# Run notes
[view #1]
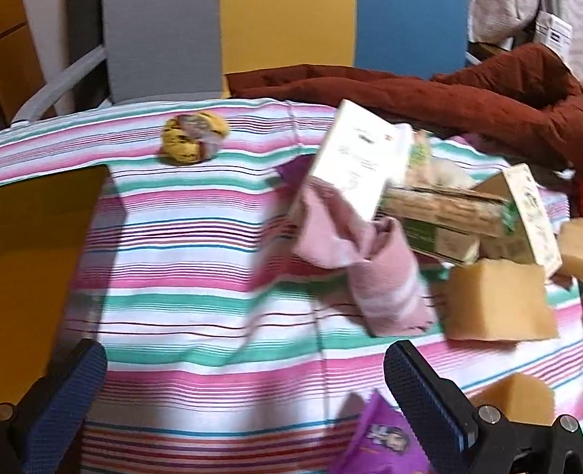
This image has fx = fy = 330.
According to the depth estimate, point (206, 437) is 16 centimeters from the camera.
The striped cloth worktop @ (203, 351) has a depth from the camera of 20 centimeters.
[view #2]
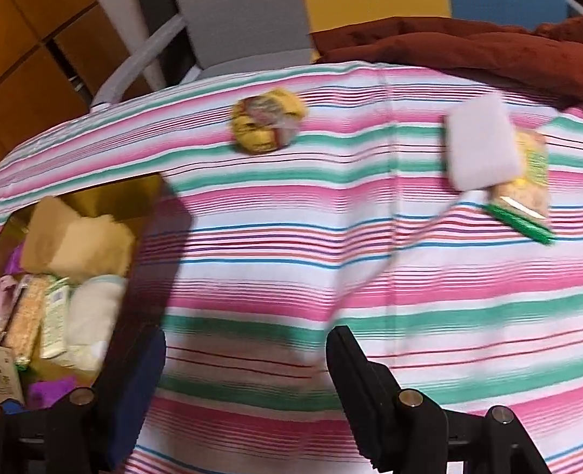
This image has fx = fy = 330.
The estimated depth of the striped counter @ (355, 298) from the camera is 20 centimeters.
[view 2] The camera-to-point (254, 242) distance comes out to 24 centimeters.
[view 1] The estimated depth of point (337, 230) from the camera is 20 centimeters.
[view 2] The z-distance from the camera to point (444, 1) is 60 centimeters.
